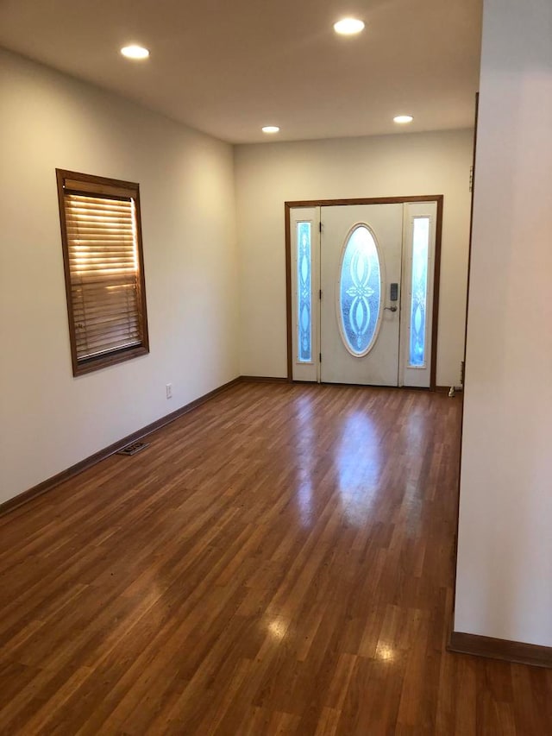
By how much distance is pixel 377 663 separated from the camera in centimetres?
215

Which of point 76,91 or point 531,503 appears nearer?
point 531,503

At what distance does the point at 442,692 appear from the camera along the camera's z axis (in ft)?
6.59

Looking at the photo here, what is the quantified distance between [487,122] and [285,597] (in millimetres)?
2053

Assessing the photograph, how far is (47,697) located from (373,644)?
1.20 meters

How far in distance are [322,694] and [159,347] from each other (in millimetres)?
3499

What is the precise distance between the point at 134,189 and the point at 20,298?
4.99ft

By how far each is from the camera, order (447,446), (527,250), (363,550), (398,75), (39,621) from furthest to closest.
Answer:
(447,446), (398,75), (363,550), (39,621), (527,250)

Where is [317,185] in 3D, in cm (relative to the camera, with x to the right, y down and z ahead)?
(45, -195, 620)

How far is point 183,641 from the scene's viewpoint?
2295 mm

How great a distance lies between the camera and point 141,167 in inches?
183

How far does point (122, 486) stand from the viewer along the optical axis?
12.6ft

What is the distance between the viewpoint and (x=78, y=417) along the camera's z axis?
4027mm

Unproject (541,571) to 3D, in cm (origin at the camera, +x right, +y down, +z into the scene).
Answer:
(96, 74, 211)

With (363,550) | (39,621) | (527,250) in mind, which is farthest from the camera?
(363,550)

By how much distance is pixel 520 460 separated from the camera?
2057mm

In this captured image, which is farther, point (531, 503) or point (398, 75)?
point (398, 75)

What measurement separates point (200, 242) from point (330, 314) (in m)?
1.65

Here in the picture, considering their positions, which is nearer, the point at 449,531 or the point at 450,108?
the point at 449,531

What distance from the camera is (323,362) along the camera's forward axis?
6.54m

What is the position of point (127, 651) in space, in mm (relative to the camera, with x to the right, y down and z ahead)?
(-574, 1095, 2238)

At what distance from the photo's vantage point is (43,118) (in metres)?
3.58

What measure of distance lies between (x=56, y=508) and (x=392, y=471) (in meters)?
2.20
